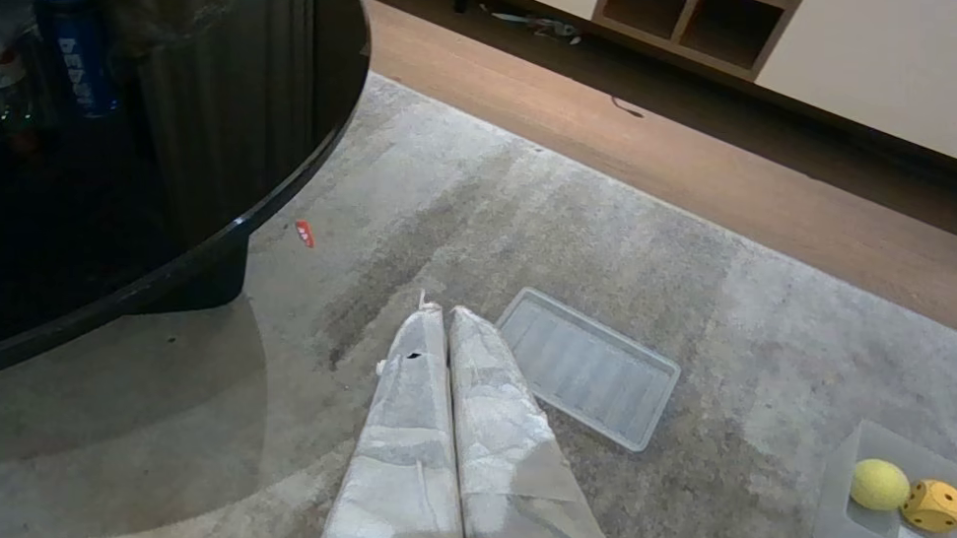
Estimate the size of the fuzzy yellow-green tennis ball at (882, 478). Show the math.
True size ≈ 6.4 cm
Edges: (876, 510), (886, 461)
Apparent size = √((886 − 876)² + (510 − 461)²) = 50 px
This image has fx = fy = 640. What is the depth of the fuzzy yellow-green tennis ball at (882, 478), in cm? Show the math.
Depth = focal length × true size / apparent size = 640 × 6.4 / 50 = 81.9 cm
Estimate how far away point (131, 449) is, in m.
0.795
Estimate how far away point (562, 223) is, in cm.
114.6
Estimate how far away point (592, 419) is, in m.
0.888
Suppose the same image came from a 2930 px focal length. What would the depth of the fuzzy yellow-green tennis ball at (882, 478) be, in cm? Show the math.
Depth = focal length × true size / apparent size = 2930 × 6.4 / 50 = 375.0 cm
